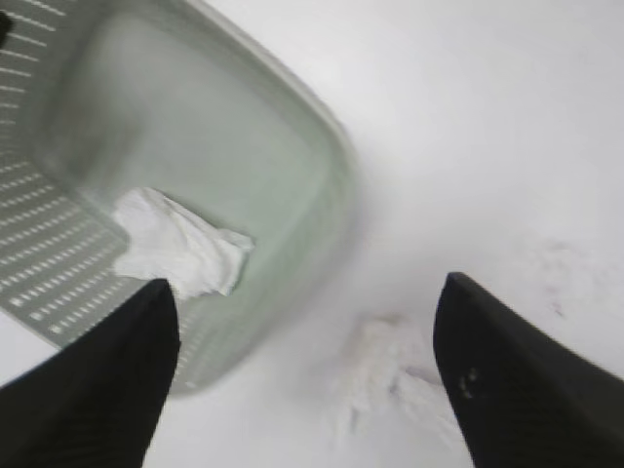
Exercise: find the lateral displacement from the fingertips to the basket located at (322, 166). Use cm. Just the number. Positive means left.
=> -1.1
how far do the fingers have to go forward to get to the basket located at (322, 166)
Use cm. Just the number.
=> 17.0
